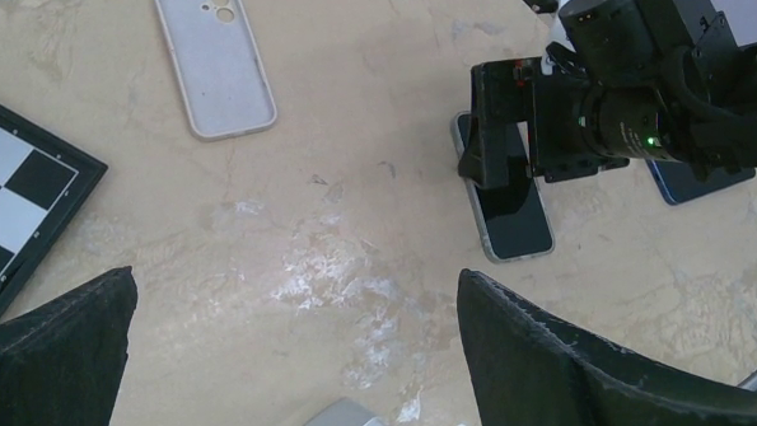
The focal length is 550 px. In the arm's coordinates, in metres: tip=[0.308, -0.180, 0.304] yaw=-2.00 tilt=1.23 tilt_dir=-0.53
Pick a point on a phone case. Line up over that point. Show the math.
Phone case: pixel (228, 101)
Where the gripper would land: (204, 359)
Offset right in the picture ≈ 0.003 m
Offset up in the picture ≈ 0.215 m
Picture right, in the arm's axes = (cos(yaw), sin(yaw)) = (cos(-2.00), sin(-2.00)) = (-0.416, -0.909)
Picture up, in the arm's axes = (-sin(yaw), cos(yaw)) = (0.909, -0.416)
Move = offset right × picture right + offset up × picture up = 0.003 × (-0.416, -0.909) + 0.215 × (0.909, -0.416) = (0.194, -0.092) m
Target = tip + move = (0.308, -0.180) + (0.194, -0.092) = (0.502, -0.272) m
Distance to move = √(0.194² + (-0.092)²) = 0.215 m
Lined up before moving (within 0.02 m)? 0.215 ≥ 0.02, so no
